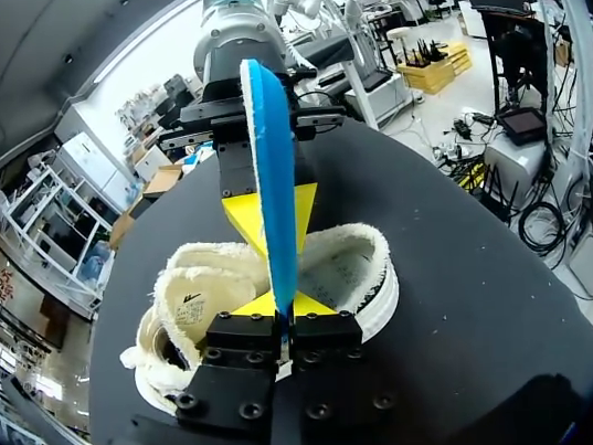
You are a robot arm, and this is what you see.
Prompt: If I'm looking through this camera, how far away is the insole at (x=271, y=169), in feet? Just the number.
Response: 0.2

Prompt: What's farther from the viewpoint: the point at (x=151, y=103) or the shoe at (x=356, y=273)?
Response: point at (x=151, y=103)

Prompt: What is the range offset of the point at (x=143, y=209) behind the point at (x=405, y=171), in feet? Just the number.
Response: 3.3

